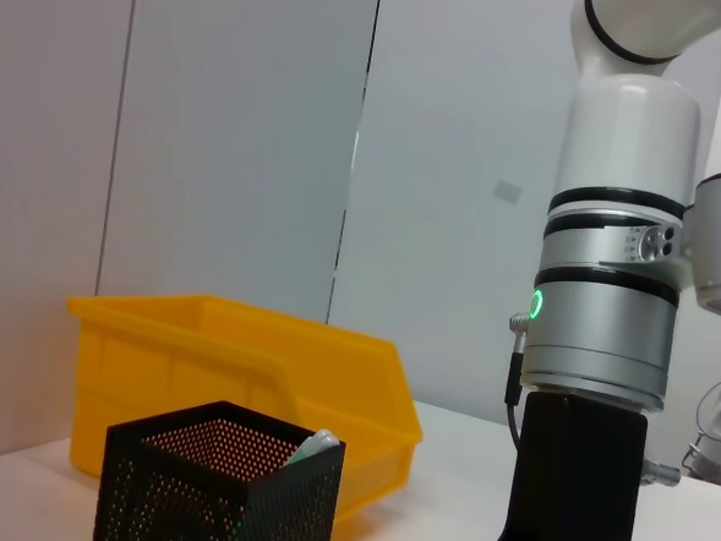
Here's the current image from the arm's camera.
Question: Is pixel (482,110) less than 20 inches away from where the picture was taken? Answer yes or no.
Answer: No.

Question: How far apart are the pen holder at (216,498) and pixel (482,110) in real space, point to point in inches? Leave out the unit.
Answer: 27.5

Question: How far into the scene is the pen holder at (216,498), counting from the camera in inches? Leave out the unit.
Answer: 10.8

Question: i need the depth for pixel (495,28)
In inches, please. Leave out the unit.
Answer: 34.7

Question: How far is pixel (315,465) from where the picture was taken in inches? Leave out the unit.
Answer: 12.1

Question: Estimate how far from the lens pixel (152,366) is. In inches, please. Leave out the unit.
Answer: 18.8

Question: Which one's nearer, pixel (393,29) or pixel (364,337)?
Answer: pixel (364,337)

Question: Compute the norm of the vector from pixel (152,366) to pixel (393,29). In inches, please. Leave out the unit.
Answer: 23.5

